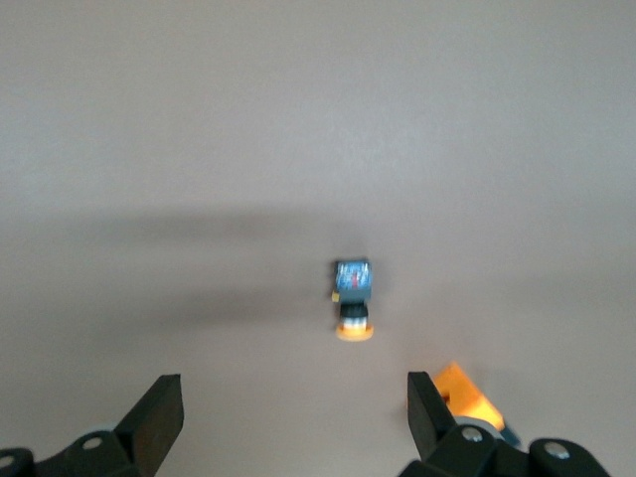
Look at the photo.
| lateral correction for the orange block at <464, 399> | right |
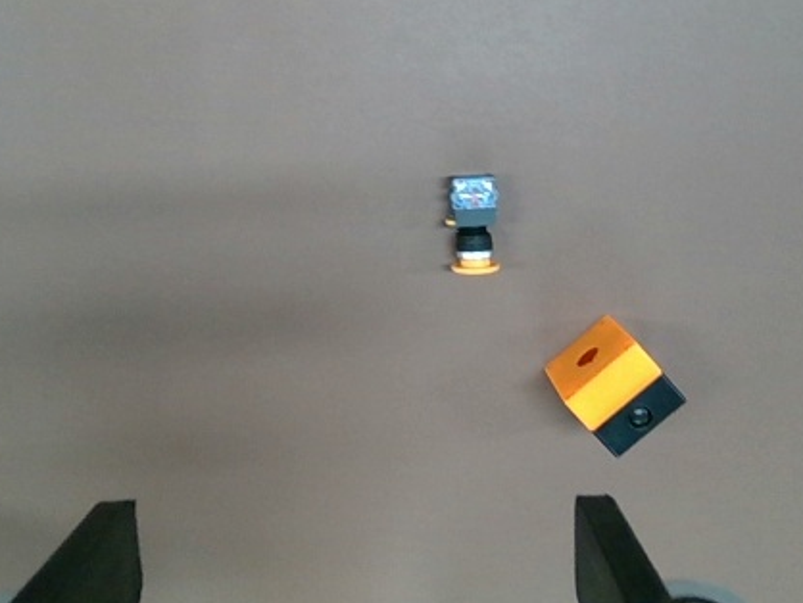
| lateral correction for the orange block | right |
